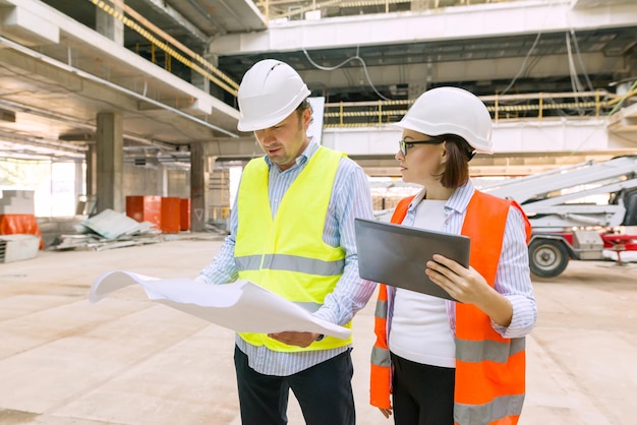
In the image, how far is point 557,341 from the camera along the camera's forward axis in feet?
15.0

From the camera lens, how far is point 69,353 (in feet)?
13.0

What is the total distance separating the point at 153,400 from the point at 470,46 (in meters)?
18.2

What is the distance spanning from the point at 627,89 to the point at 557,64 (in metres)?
4.45

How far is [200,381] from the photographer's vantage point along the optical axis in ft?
11.1

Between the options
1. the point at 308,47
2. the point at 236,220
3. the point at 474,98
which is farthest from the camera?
the point at 308,47

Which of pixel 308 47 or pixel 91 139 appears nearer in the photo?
pixel 308 47

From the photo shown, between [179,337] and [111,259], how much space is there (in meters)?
7.10

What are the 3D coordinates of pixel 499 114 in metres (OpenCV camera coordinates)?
(8.45, -4.60, 20.20)

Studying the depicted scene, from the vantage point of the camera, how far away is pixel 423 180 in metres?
1.51

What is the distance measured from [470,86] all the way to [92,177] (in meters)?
20.9

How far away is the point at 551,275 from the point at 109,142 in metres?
14.9

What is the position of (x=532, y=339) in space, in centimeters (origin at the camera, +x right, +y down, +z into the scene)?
(232, 137, 468)

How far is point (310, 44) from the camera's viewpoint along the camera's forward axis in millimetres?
16609

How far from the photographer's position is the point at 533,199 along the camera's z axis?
866 centimetres

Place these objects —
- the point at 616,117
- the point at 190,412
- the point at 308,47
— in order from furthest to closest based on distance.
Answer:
the point at 308,47
the point at 616,117
the point at 190,412

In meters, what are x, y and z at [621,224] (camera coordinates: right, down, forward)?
(5.43, 0.21, 7.74)

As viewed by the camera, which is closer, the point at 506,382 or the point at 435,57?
the point at 506,382

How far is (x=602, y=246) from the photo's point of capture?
8180 millimetres

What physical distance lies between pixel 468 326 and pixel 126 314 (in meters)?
5.00

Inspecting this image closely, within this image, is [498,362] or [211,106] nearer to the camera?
[498,362]

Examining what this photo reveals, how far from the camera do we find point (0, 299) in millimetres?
6062

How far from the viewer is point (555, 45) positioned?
682 inches
